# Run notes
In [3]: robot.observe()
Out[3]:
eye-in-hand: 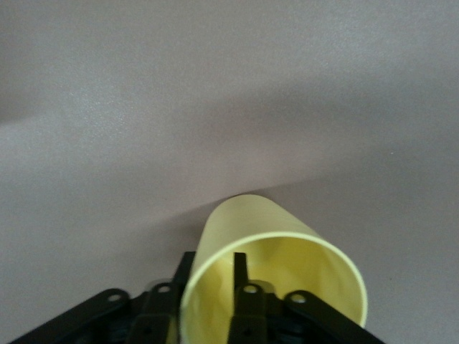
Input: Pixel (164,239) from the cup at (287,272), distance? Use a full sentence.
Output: The estimated distance from the cup at (287,272) to pixel (164,239) is 84mm.
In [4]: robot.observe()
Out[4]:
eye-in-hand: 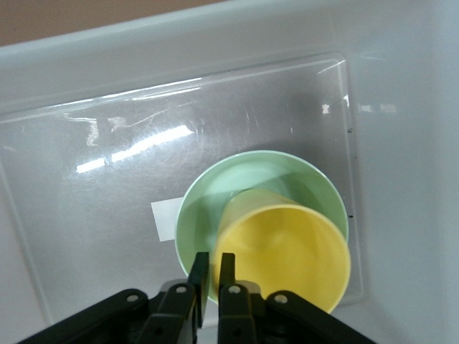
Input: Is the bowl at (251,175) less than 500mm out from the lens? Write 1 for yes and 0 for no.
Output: 1
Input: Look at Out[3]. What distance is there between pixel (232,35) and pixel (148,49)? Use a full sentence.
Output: Measured in 3D, the distance from pixel (232,35) to pixel (148,49) is 50mm.
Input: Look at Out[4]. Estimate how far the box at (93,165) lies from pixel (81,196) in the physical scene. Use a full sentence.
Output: The vector from pixel (81,196) to the box at (93,165) has a length of 29mm.
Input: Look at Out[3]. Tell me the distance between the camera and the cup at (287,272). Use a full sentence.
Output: In camera coordinates, the cup at (287,272) has a depth of 171mm.
